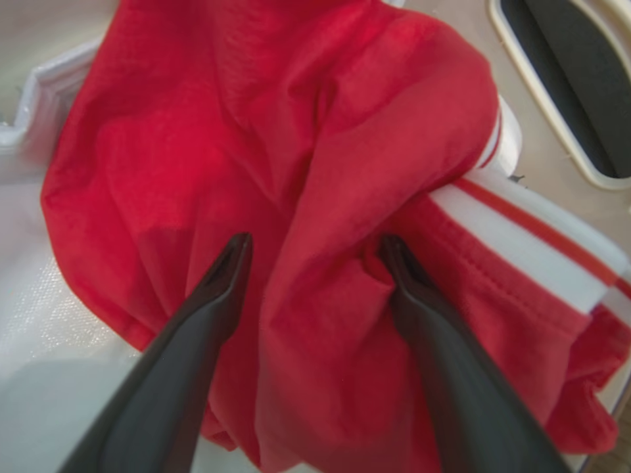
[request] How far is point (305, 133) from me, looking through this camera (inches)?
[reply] It's roughly 4.0 inches from the lens.
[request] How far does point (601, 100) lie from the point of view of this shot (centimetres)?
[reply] The depth is 26.3 centimetres.
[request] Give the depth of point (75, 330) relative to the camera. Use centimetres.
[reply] 14.1 centimetres, roughly.
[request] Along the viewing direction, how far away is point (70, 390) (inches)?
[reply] 5.4 inches or so.
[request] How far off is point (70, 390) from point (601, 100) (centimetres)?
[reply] The distance is about 41.7 centimetres.
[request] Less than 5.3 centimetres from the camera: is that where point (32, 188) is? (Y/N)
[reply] N.
